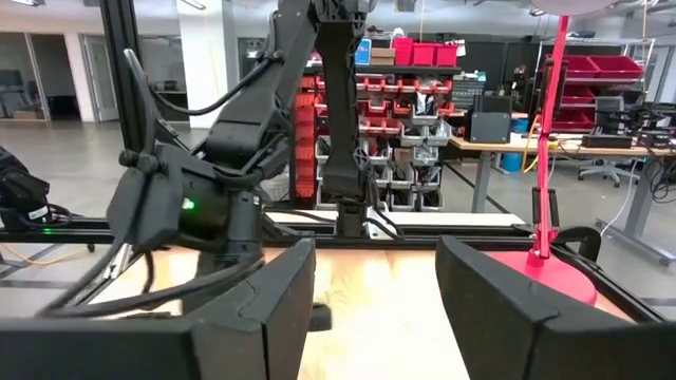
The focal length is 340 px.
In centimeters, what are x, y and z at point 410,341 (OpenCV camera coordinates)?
(8.2, 17.4, 39.5)

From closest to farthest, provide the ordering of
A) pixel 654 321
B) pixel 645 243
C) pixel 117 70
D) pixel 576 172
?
pixel 654 321
pixel 117 70
pixel 645 243
pixel 576 172

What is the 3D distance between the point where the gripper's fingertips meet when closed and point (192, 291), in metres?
0.205

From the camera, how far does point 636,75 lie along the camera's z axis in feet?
12.975

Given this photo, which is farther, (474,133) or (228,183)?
(474,133)

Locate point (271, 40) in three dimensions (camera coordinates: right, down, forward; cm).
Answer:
(-7.2, -16.1, 36.2)

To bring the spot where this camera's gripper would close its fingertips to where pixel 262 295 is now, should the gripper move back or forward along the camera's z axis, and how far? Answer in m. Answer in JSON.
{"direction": "back", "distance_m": 0.042}

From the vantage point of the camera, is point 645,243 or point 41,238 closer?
point 41,238

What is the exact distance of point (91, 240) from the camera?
1.982ft

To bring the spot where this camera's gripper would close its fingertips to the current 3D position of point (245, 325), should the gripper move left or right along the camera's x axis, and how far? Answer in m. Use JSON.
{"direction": "left", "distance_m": 0.026}

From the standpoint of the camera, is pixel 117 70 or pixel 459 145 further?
pixel 459 145

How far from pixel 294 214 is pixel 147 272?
0.305 metres

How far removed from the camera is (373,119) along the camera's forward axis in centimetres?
216.8

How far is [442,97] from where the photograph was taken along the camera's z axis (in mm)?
2090

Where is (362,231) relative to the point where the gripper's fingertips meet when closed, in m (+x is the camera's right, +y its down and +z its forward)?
(0.031, 0.054, 0.512)

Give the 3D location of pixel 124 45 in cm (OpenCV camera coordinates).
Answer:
(-32.7, -22.1, 51.2)

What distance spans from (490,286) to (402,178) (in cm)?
220.7

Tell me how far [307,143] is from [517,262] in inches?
79.17

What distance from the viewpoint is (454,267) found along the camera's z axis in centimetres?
9.1

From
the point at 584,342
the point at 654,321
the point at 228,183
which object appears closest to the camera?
the point at 584,342

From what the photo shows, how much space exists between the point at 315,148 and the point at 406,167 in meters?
0.634

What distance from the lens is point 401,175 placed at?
2.246m

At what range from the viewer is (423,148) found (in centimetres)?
213.1

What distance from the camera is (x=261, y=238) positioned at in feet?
1.046

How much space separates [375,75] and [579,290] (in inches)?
71.66

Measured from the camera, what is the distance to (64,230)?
0.615 m

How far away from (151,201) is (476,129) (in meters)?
2.163
